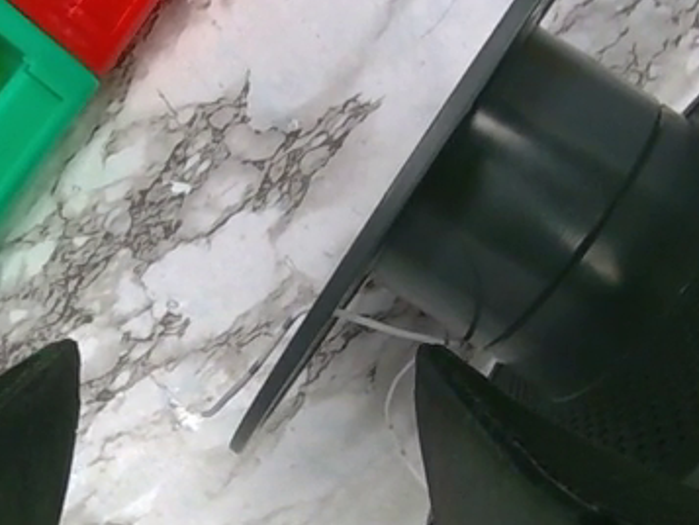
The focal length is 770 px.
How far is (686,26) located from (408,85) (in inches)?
4.67

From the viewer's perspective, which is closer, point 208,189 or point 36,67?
point 36,67

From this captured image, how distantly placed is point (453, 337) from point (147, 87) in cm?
17.0

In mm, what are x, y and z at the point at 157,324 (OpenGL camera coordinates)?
(-81, -26, -319)

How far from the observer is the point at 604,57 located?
0.332 m

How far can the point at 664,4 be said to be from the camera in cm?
33.5

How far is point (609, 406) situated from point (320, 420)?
0.162 metres

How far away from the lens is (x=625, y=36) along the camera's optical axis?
334 millimetres

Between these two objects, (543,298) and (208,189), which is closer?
(543,298)

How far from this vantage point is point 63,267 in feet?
1.055

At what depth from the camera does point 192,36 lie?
1.095 feet

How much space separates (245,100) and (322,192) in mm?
53

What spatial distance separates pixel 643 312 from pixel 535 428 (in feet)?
0.280

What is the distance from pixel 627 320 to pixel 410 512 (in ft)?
0.536

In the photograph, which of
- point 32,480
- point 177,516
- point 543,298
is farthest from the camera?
point 177,516

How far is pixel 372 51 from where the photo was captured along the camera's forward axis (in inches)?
13.10

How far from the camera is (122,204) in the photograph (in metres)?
0.325

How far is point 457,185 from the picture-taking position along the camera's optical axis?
0.179 m

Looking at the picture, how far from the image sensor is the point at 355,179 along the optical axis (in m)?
0.326

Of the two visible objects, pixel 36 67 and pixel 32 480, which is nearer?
pixel 32 480

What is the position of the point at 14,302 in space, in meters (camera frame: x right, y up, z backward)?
(-0.145, -0.017, -0.320)

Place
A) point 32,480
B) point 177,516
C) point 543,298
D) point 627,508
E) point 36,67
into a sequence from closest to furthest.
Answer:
point 627,508 < point 32,480 < point 543,298 < point 36,67 < point 177,516

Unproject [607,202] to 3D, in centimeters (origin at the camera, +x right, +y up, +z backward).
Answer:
(5.7, 1.3, -17.6)
